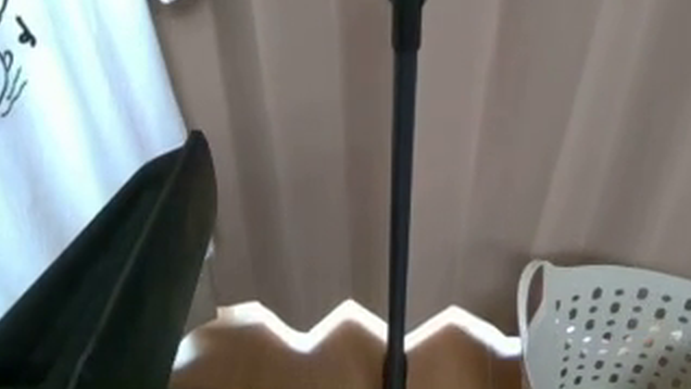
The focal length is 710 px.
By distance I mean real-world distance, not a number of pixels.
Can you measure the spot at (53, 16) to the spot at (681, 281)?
about 894mm
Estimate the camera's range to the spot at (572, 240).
about 1125mm
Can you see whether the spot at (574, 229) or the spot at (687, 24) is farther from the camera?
the spot at (574, 229)
